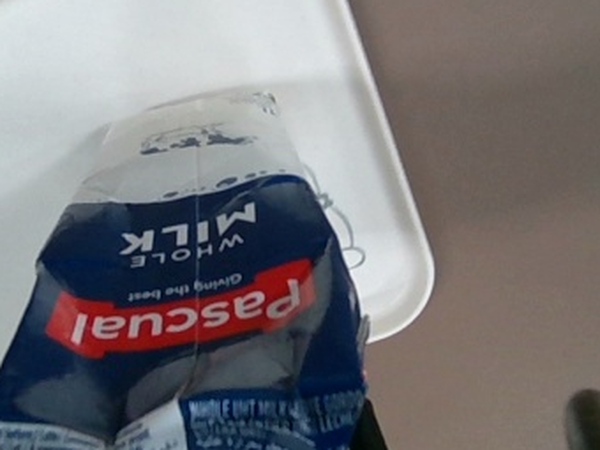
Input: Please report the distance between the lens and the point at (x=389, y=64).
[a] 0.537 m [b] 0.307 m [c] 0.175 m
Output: b
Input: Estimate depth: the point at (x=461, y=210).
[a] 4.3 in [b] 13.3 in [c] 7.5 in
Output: b
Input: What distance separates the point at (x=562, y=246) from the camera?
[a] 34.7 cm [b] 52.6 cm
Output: a
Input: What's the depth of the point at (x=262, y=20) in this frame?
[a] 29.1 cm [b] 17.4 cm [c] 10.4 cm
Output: a
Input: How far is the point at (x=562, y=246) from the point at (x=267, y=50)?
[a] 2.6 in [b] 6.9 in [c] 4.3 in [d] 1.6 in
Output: b
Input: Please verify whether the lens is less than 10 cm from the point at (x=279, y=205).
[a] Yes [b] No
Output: b
